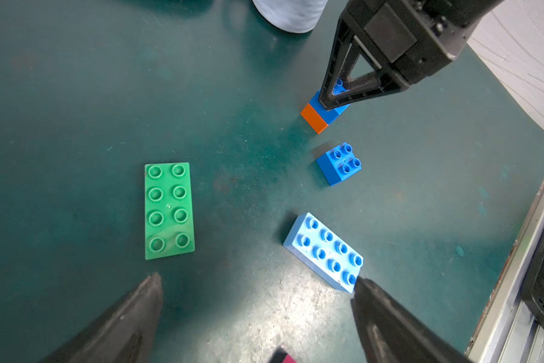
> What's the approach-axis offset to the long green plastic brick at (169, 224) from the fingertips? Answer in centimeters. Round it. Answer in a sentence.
Along the gripper's pointing direction, the long green plastic brick at (169, 224) lies ahead of the fingertips by 5 cm.
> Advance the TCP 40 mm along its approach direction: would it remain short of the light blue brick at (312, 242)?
yes
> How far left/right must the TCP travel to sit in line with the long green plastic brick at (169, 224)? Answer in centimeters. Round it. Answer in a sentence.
Centering the tool tip on the long green plastic brick at (169, 224) calls for a sideways translation of 6 cm left.
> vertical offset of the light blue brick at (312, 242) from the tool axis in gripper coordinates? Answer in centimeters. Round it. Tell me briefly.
You'd move 3 cm down.
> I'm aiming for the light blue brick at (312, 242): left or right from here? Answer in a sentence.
Aligning the TCP with the light blue brick at (312, 242) requires a shift to the right.
